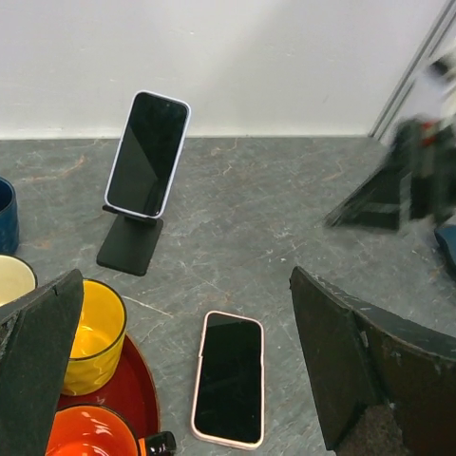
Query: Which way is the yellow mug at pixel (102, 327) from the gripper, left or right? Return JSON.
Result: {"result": "left"}
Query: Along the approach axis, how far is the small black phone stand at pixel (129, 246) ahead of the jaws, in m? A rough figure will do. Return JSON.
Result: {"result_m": 0.24}
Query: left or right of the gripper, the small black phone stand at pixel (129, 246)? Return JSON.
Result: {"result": "left"}
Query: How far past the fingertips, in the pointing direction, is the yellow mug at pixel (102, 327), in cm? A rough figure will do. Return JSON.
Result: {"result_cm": 10}
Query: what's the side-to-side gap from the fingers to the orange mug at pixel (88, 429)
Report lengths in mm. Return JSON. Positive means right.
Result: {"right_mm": -84}
